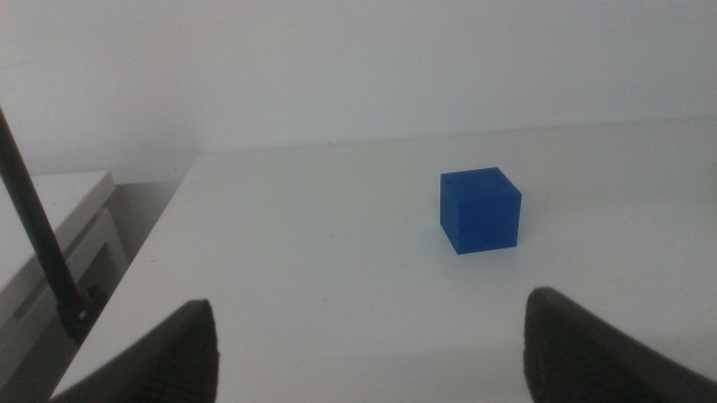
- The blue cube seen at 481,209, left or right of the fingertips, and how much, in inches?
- Maybe 4 in right.
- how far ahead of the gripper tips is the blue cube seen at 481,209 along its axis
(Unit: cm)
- Still 27 cm.
